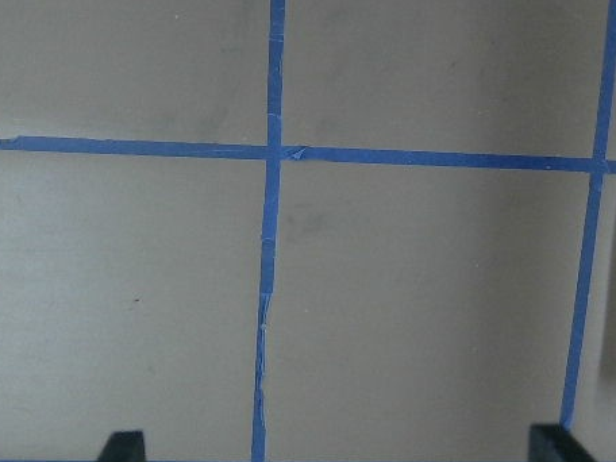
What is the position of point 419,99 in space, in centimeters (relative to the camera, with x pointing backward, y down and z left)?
(-43.9, -9.3, -7.8)

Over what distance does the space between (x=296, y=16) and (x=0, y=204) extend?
24.1 cm

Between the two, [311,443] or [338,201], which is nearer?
[338,201]

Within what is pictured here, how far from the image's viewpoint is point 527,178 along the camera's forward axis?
0.46 m

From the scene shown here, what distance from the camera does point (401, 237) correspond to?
45.7cm

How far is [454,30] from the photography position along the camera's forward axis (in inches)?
17.00

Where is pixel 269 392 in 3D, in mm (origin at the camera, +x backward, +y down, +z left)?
(-470, 121, 29)

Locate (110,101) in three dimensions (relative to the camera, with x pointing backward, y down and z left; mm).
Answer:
(-419, -88, 135)

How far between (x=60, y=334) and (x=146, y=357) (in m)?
0.06

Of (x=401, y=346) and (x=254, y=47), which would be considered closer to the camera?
(x=254, y=47)

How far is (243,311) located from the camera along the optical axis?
457 millimetres

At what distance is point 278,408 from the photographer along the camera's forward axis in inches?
18.64

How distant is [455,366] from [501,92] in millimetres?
206

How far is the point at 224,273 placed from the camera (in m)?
0.45

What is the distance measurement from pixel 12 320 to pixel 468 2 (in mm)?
391

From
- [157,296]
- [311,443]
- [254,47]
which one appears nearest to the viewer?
[254,47]

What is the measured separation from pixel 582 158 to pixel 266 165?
0.756 ft

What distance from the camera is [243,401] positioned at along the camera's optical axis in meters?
0.47

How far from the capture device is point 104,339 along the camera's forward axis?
0.45 metres

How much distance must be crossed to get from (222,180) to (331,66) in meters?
0.11

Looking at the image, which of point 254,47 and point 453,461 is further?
point 453,461

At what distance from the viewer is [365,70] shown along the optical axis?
0.43 metres

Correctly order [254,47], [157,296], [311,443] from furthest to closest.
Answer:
1. [311,443]
2. [157,296]
3. [254,47]
